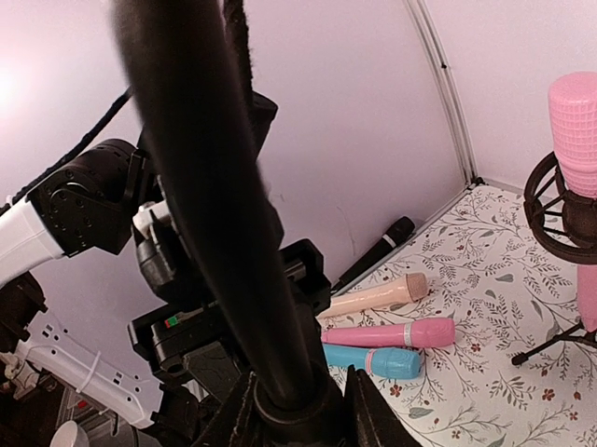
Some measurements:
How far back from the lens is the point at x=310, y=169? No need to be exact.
58 cm

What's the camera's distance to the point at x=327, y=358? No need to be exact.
46 cm

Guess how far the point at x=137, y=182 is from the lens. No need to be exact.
17 cm

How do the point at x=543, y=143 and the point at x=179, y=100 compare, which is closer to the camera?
the point at x=179, y=100

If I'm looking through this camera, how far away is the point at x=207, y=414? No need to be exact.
47 cm

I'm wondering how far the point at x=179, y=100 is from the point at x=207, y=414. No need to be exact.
58 cm

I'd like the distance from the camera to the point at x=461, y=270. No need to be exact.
50 cm

